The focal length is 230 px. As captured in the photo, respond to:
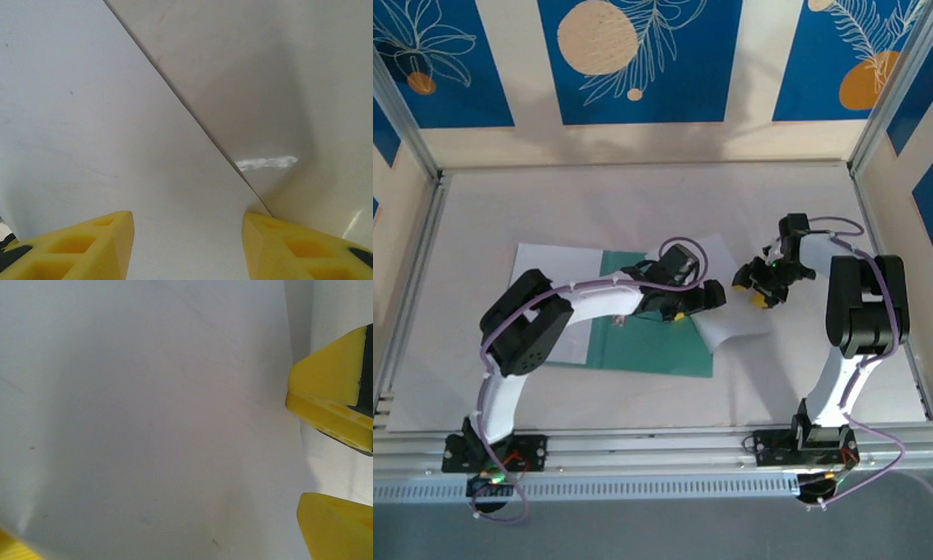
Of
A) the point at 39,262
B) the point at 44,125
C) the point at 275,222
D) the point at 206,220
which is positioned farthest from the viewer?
the point at 44,125

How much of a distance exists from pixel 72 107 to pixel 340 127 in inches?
4.35

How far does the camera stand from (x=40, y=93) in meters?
0.12

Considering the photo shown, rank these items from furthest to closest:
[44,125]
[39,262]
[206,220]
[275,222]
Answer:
[44,125] → [206,220] → [275,222] → [39,262]

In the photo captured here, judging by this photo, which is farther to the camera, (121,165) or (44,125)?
(44,125)

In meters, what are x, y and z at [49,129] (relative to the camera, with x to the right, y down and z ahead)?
(-0.082, -0.006, 0.137)

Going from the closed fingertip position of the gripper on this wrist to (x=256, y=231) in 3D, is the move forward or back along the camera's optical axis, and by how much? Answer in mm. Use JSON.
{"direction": "back", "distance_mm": 18}

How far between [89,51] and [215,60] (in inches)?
2.07

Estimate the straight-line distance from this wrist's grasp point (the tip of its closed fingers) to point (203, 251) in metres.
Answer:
0.04

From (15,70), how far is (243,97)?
0.412ft

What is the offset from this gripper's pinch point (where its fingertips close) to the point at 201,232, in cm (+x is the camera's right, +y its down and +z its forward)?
(0.6, 1.1, 1.7)

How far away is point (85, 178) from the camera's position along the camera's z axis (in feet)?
0.47

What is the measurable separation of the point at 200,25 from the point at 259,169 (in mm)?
47

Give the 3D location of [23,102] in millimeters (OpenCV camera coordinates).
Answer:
(-97, -23, 136)

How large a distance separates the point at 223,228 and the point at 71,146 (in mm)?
96

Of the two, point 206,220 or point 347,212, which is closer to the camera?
point 347,212

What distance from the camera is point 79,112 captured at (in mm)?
112

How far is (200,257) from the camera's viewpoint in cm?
12.3

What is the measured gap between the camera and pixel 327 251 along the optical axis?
0.06m

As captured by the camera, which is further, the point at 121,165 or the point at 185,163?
the point at 121,165

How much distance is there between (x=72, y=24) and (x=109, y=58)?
19mm

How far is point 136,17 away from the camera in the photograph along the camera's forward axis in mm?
70

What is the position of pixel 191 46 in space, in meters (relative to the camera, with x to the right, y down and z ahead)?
(0.002, -0.027, 0.065)

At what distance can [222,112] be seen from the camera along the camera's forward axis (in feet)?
0.23

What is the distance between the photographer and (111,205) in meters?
0.14

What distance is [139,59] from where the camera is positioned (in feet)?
0.25

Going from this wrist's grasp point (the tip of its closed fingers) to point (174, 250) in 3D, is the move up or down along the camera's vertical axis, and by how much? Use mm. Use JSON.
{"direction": "down", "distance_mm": 31}
